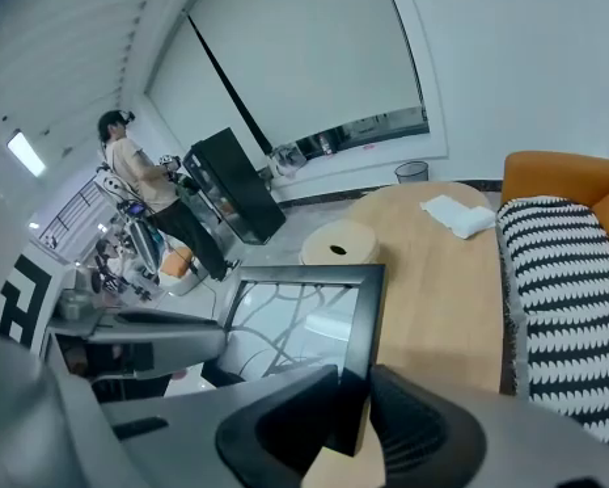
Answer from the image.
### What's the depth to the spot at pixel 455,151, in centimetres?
100.3 centimetres

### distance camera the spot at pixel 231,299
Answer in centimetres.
18.4 centimetres

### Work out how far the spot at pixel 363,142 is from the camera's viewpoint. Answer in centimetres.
167.0 centimetres

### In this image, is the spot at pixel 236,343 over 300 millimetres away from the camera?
No

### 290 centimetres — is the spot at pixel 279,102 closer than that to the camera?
Yes

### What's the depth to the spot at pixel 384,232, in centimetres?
53.5 centimetres

